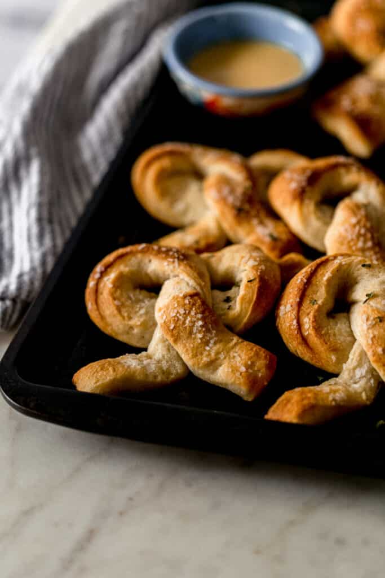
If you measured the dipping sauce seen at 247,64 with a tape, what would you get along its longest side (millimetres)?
76
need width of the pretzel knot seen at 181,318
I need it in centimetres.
8.9
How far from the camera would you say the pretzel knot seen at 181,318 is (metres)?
0.550
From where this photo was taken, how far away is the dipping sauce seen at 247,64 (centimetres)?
72.9
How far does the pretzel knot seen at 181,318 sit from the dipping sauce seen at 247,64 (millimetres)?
246
